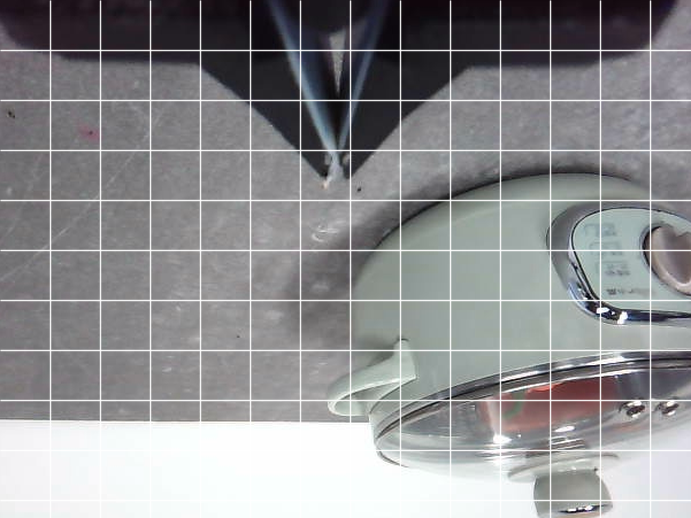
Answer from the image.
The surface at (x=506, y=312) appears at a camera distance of 0.276 m.
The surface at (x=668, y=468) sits 0.987 m from the camera.
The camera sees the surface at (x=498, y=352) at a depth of 0.271 m.
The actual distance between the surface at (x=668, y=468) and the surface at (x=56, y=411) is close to 1.050 m.
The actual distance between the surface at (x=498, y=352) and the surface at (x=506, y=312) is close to 0.021 m.
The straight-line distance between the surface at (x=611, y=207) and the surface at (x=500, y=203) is 0.058 m.
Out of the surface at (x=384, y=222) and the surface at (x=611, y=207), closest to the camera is the surface at (x=611, y=207).
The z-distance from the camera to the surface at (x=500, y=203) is 0.307 m.
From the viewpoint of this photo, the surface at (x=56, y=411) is 0.636 m away.
